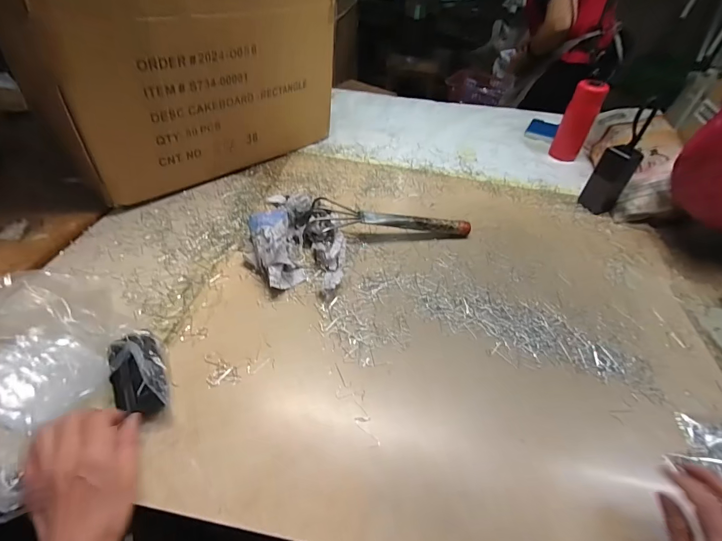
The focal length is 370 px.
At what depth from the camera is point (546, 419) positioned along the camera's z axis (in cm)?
45.4

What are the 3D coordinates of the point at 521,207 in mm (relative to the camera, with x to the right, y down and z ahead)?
(333, -130, 763)

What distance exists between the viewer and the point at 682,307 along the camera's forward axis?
0.58m

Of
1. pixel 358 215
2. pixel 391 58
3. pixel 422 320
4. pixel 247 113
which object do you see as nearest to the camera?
pixel 422 320

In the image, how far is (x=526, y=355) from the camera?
50.7cm

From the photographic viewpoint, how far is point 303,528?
0.35 m

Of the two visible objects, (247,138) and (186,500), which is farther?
(247,138)

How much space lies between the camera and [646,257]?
654 millimetres

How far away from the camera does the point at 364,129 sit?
97.8cm

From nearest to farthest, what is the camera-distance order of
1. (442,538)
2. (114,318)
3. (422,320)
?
1. (442,538)
2. (114,318)
3. (422,320)

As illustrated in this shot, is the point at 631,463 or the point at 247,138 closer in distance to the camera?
the point at 631,463

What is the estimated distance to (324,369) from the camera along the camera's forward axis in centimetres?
47.4

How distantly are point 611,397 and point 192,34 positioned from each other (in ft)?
2.55

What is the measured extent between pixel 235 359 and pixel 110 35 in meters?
0.47

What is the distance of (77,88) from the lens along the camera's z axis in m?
0.51

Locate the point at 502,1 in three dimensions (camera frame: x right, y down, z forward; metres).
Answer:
(0.796, -1.513, 2.066)

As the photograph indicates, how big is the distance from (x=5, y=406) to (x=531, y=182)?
0.95m

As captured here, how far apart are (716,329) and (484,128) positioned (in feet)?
2.29

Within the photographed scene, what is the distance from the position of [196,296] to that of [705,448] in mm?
670

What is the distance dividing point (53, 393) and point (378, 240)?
0.49 metres

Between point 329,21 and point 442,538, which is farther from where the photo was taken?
point 329,21

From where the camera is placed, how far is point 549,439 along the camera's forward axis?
438 millimetres

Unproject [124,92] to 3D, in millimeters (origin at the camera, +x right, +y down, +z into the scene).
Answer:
(-354, -266, 550)
